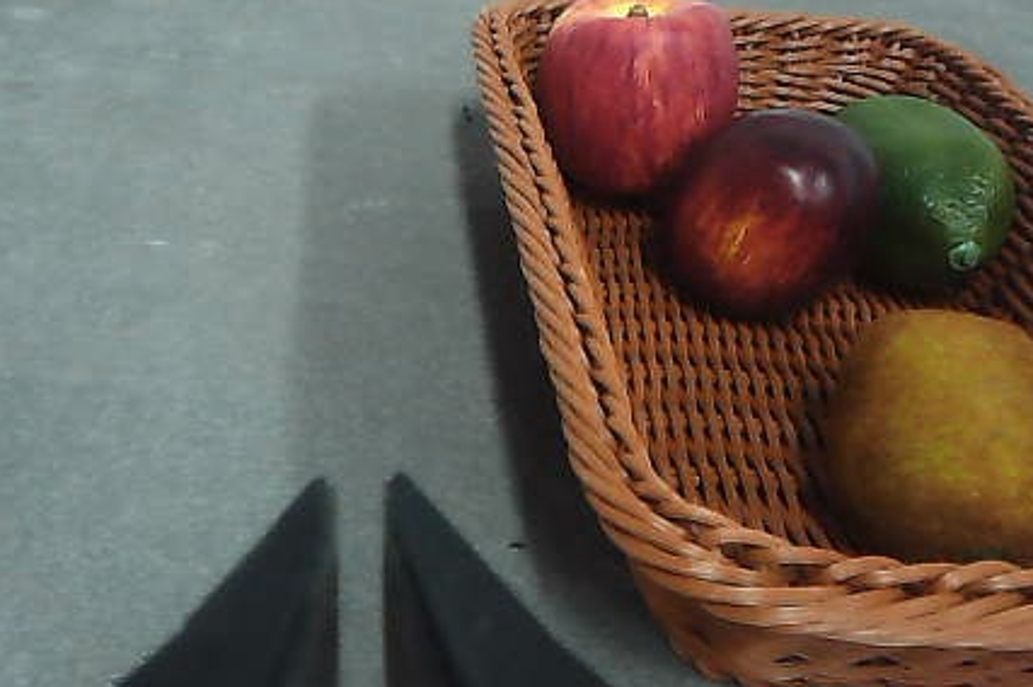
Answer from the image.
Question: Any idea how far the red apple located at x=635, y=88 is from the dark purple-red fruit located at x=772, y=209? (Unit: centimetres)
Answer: About 6.8 centimetres, straight-line.

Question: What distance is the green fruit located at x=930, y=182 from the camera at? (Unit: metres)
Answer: 0.342 metres from the camera.

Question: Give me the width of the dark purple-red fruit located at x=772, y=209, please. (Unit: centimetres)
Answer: Looks like 5.5 centimetres.

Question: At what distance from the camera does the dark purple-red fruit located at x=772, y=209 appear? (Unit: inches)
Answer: It's 12.5 inches away.

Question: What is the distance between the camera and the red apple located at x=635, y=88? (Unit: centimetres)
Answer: 36.5 centimetres.

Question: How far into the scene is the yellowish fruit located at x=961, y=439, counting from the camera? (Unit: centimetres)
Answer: Depth: 24.5 centimetres.

